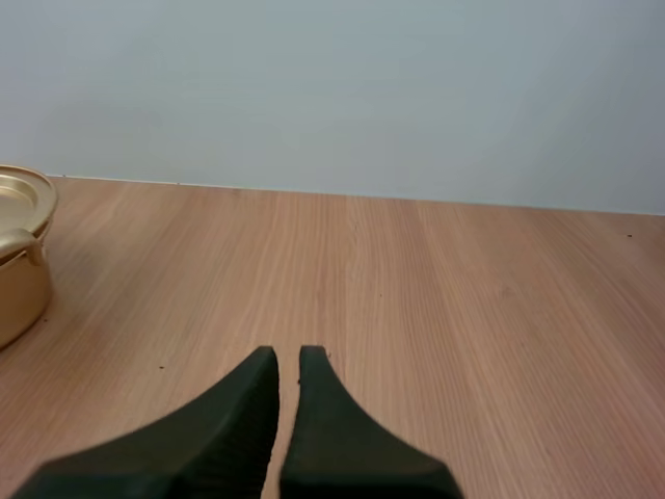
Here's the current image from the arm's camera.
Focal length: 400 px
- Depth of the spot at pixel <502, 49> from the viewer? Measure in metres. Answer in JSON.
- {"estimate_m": 0.393}
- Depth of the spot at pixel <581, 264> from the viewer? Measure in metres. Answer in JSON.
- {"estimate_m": 0.398}
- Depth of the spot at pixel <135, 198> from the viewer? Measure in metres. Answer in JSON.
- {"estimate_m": 0.449}
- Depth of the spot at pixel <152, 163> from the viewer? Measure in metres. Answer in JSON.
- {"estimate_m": 0.468}
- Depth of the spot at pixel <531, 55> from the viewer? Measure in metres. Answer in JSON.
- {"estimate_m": 0.396}
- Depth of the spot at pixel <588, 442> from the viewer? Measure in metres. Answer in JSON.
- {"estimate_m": 0.241}
